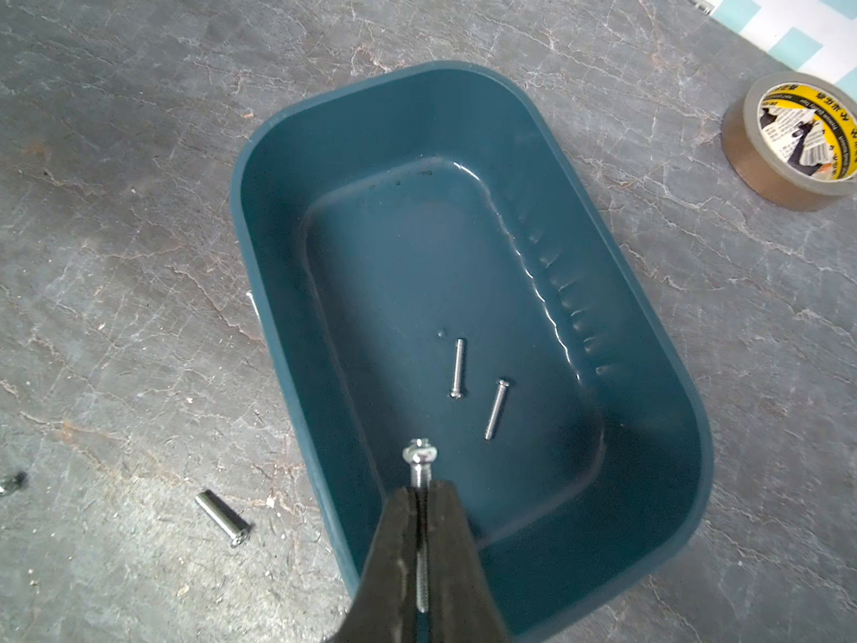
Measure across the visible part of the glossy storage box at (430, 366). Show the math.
Actual span ≈ 16.9 cm
Edges: (290, 413), (644, 296)
Apparent span = √((644 - 290)² + (413 - 296)²) = 373 px
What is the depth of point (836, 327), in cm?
24.9
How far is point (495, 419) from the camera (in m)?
0.213
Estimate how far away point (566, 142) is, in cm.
27.4
